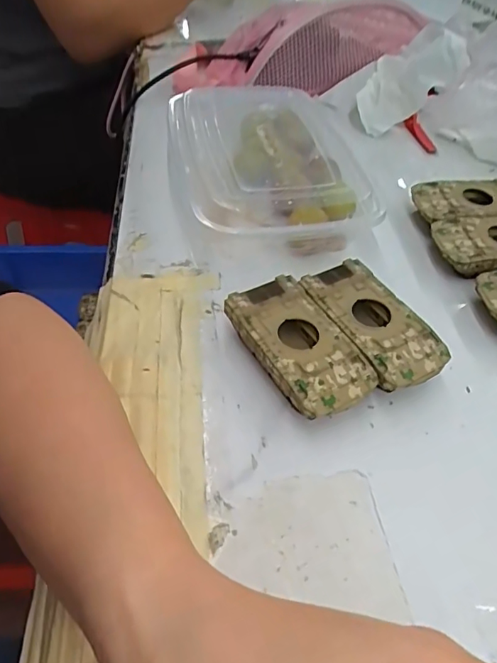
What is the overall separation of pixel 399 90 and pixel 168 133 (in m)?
0.25

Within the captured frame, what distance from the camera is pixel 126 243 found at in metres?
0.37

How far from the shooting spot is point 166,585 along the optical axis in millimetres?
139

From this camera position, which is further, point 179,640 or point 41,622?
point 41,622

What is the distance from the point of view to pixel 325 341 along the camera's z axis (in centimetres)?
29.0

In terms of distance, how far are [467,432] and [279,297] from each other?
0.14 metres

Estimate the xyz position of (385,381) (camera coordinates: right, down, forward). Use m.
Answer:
(0.078, 0.028, 0.280)

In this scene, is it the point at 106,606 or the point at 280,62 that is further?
the point at 280,62

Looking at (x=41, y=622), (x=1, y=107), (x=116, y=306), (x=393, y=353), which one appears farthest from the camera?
(x=1, y=107)

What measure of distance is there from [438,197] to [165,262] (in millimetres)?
228

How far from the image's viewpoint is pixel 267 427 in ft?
0.91

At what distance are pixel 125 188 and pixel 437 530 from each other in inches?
13.74

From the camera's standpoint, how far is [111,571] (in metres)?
0.14

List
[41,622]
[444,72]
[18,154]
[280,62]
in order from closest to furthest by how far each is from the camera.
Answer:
[41,622] < [444,72] < [280,62] < [18,154]

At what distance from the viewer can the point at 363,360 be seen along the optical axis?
28.4cm

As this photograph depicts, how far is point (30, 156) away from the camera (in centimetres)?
91.4

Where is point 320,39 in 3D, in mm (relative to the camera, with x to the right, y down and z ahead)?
(78, -314, 530)

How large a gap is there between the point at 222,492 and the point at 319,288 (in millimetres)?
142

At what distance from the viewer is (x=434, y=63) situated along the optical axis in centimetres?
46.6

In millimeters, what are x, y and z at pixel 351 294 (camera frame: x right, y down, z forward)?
(66, -24, 319)

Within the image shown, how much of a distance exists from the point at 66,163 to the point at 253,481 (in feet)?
2.88

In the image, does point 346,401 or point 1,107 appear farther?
point 1,107

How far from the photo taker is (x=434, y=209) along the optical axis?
1.298 feet
